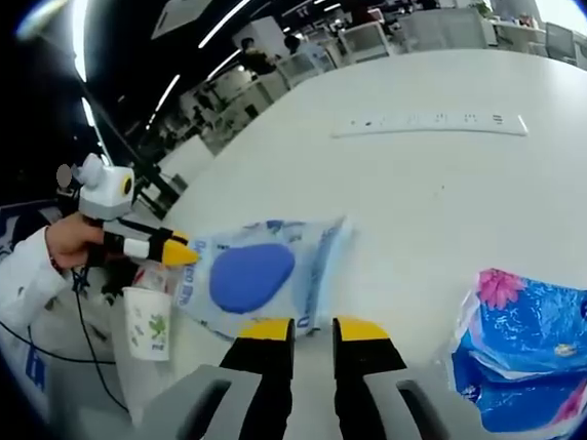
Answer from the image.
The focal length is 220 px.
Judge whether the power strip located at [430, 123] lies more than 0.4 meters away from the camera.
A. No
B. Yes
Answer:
A
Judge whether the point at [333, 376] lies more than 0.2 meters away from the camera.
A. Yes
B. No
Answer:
B
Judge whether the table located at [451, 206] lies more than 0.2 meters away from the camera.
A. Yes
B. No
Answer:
B
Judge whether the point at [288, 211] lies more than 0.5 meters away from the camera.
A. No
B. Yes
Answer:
A
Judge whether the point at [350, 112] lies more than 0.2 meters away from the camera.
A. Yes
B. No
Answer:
A
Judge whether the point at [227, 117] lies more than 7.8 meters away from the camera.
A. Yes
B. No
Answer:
B
